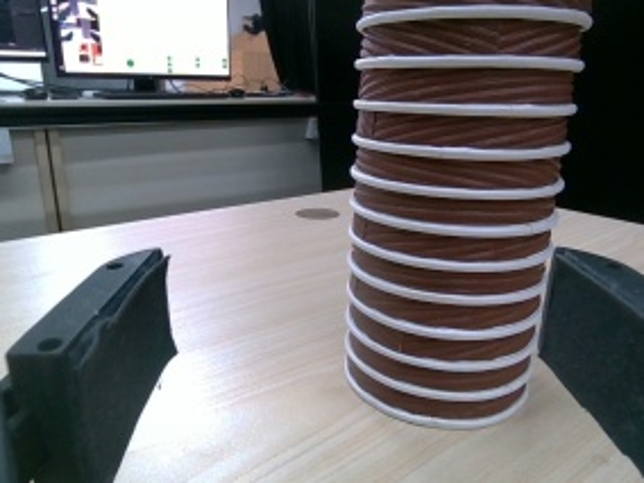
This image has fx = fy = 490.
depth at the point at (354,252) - 0.221 m.
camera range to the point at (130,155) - 1.398 m.
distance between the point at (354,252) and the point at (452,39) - 0.096 m.
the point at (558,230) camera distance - 0.496 m.
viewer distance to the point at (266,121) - 1.616 m.
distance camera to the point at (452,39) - 0.165 m.
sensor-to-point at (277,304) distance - 0.321 m.
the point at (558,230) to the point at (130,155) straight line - 1.220 m.
